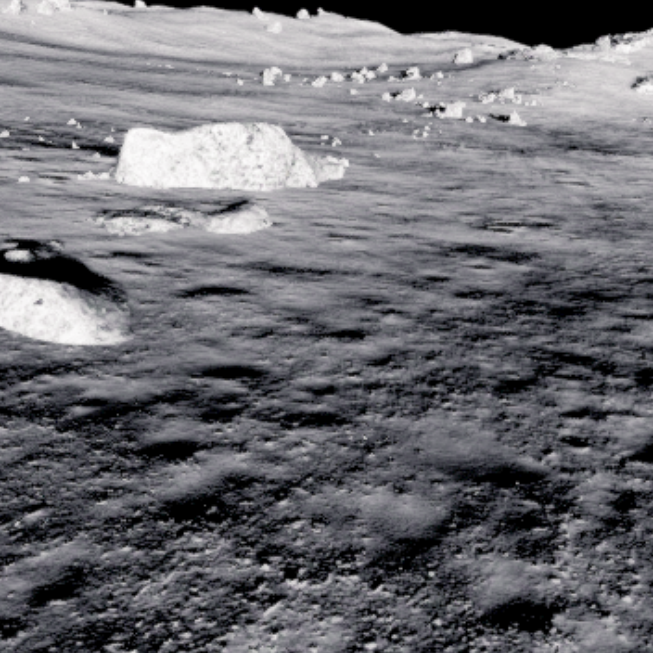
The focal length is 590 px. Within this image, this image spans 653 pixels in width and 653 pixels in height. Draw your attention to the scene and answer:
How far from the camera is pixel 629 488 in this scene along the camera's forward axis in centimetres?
712

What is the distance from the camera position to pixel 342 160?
24.6 metres

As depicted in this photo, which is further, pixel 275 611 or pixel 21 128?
pixel 21 128

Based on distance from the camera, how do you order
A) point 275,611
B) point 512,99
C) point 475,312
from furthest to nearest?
point 512,99, point 475,312, point 275,611

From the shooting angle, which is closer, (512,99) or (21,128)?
(21,128)

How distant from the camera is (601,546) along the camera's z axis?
622cm

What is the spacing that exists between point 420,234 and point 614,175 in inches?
760

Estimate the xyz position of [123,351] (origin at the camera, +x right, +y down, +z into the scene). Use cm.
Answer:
(-297, 30, 942)

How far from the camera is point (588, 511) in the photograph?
671 centimetres

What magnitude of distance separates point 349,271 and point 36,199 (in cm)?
868

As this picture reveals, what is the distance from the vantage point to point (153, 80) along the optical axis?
48.9 meters

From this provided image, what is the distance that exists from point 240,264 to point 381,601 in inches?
358

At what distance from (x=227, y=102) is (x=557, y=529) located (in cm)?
4109

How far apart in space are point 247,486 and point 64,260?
7889 mm

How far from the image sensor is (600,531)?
642 centimetres

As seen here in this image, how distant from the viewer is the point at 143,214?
15.5 m

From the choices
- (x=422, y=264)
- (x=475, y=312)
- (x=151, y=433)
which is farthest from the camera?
(x=422, y=264)

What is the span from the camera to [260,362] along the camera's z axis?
940cm

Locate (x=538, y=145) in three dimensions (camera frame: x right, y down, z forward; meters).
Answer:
(14.99, -12.76, 39.08)

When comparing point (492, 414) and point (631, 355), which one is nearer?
point (492, 414)

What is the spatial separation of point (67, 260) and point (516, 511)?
32.8 feet

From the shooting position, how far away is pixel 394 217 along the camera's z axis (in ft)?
62.1

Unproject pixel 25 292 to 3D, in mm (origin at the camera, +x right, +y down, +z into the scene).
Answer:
(-4619, -613, 9862)
